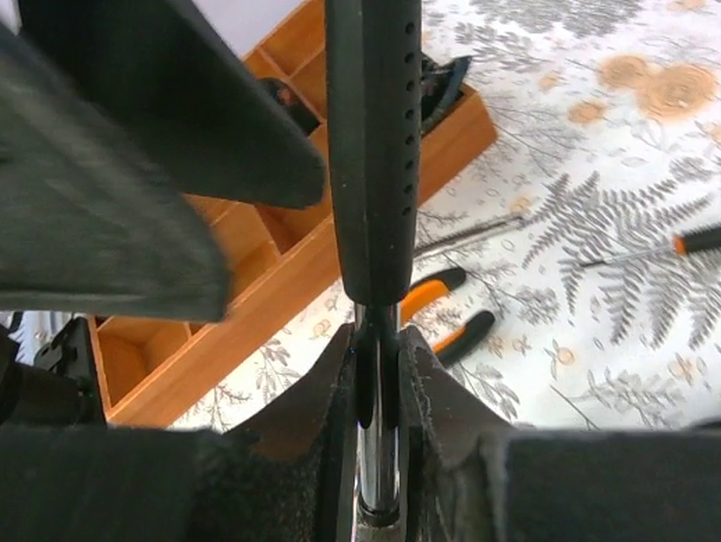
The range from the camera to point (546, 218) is 34.3 centimeters.
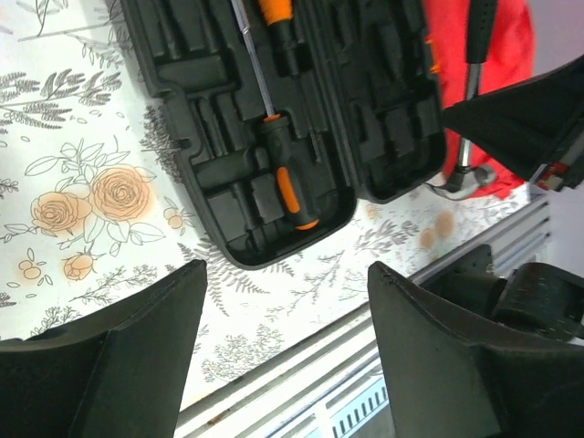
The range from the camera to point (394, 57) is 36.1 centimeters.
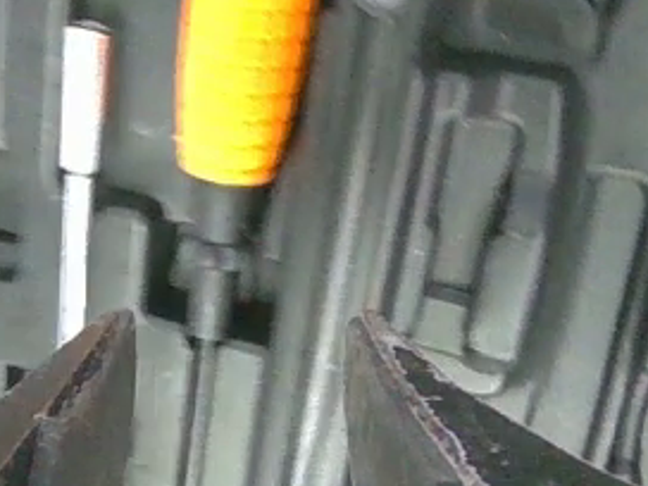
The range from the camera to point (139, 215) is 21.7 centimeters.
